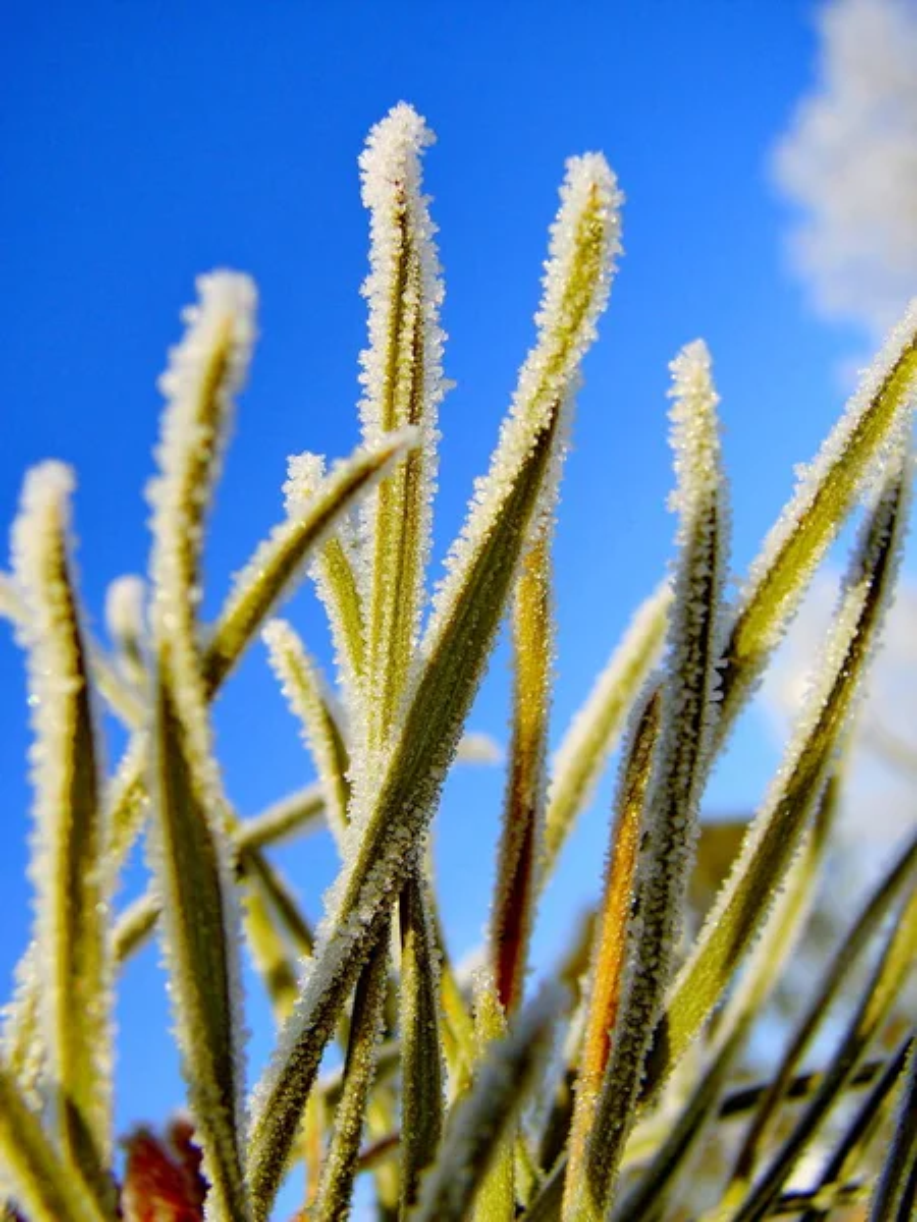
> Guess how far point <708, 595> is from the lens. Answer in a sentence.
Measured from the camera, point <708, 595> is 7.2 cm away.
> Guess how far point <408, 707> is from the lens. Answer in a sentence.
Measured from the camera, point <408, 707> is 7.5 cm away.
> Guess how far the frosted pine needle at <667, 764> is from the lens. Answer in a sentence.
Measured from the camera, the frosted pine needle at <667, 764> is 7.3 cm away.
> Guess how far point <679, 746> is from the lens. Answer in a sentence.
Measured from the camera, point <679, 746> is 7.2 cm away.
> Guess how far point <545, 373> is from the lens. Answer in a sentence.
Measured from the camera, point <545, 373> is 7.3 cm away.
